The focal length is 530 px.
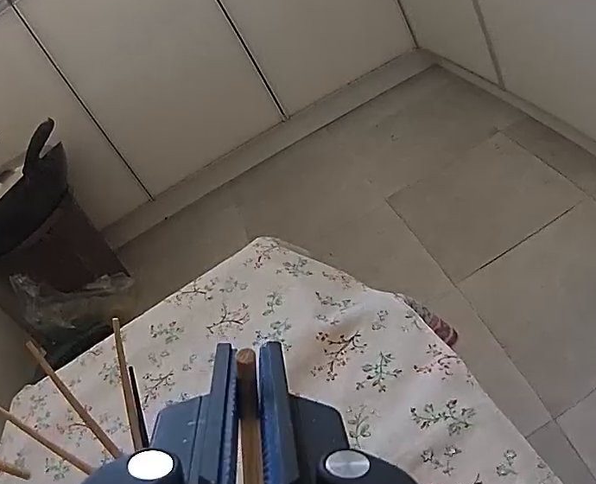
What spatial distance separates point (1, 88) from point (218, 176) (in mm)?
602

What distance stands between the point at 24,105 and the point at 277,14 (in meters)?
0.644

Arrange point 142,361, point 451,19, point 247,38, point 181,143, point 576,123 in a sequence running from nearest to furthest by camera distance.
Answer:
point 142,361 → point 576,123 → point 451,19 → point 247,38 → point 181,143

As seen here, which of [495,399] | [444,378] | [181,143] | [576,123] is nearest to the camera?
[444,378]

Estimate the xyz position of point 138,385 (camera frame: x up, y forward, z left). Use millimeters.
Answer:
(-166, 578, 181)

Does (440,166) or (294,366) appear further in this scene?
(440,166)

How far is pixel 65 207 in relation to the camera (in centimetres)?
107.9

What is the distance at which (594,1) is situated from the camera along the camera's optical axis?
0.578m

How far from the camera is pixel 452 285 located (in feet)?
2.760

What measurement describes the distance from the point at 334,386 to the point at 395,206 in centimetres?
63.1

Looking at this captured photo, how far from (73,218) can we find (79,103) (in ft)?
0.930

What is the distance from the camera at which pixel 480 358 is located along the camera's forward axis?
72.2cm

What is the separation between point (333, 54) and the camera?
4.189ft

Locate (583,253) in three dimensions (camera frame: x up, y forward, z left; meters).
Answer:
(-0.020, 0.756, -0.453)

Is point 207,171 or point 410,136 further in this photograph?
point 207,171

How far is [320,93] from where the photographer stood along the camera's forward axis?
1.326 m

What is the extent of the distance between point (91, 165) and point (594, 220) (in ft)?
3.671

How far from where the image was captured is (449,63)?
126.3 cm

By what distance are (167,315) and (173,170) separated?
753 mm

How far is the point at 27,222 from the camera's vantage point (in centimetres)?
98.6

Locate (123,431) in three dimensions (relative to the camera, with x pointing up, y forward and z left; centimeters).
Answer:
(-20.8, 53.2, 18.7)

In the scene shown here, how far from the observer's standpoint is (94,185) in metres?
1.282

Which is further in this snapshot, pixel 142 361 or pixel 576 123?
pixel 576 123
